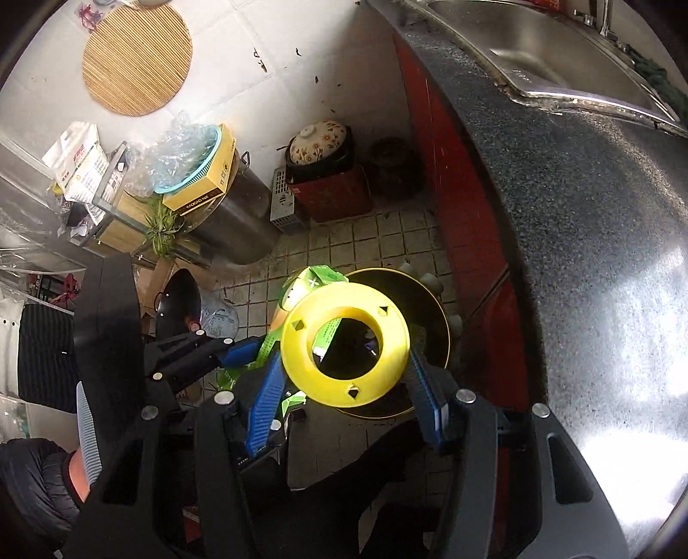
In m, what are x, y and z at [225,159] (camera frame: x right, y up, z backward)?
(-0.417, 0.422, -0.782)

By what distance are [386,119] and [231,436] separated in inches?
42.12

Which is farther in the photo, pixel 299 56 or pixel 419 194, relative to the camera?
pixel 419 194

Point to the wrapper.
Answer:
[310,282]

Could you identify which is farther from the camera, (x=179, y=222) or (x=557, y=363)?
(x=179, y=222)

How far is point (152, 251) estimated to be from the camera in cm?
100.7

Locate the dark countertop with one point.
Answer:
(581, 215)

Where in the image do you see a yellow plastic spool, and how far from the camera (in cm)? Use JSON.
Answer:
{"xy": [344, 342], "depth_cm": 59.3}

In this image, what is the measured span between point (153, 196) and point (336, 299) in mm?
1026

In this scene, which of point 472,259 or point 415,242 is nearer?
point 472,259

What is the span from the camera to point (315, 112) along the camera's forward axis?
837 mm

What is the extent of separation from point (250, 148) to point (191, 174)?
1.248 ft

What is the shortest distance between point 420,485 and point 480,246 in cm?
83.0

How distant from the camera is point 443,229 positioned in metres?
0.744

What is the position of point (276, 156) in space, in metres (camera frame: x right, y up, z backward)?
(-0.304, 0.543, -1.036)

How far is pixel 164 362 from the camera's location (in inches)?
5.77

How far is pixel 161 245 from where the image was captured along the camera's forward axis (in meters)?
0.809

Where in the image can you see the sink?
[538, 47]

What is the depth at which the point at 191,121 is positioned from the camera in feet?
2.500

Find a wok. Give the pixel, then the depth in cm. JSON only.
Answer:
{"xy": [178, 301], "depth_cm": 88.4}

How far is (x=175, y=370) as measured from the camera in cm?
14.1

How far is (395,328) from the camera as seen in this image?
11.3 centimetres
